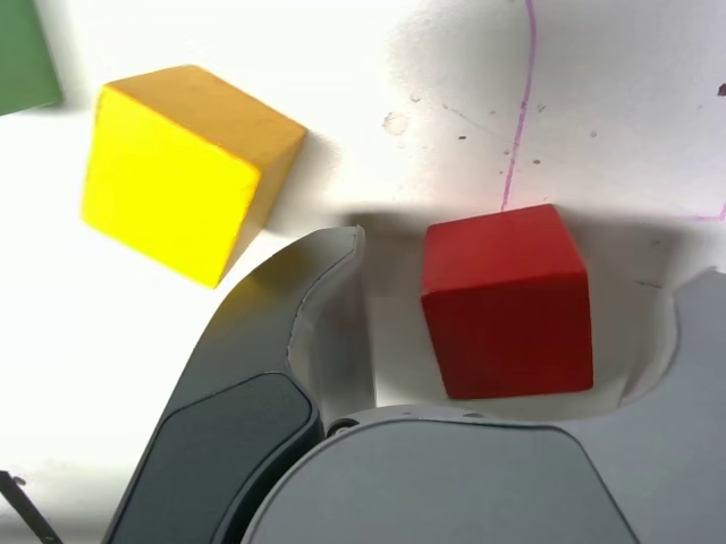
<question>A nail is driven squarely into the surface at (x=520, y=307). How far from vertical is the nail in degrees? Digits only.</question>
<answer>5</answer>
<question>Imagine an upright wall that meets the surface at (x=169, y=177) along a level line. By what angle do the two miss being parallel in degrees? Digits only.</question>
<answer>89</answer>
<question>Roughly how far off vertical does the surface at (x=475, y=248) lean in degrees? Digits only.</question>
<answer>1</answer>
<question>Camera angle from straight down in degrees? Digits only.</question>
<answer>33</answer>
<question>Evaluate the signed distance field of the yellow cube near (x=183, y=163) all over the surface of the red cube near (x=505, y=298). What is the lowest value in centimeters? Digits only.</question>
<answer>4.5</answer>
